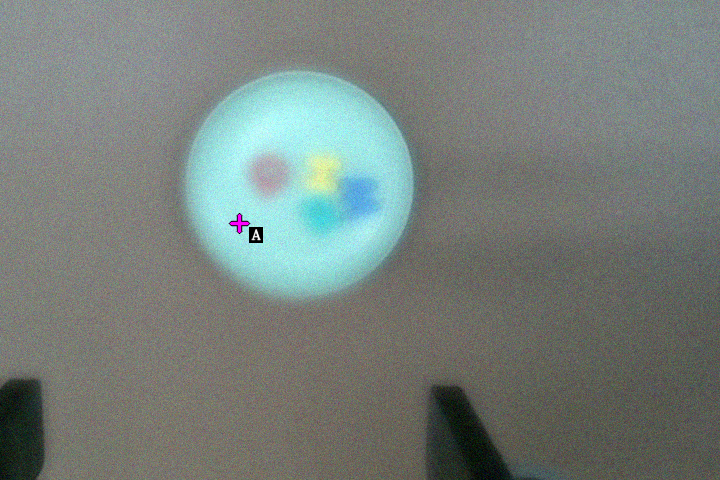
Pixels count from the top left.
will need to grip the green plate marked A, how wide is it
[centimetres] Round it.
20 centimeters
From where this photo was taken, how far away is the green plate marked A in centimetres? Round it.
60 centimeters
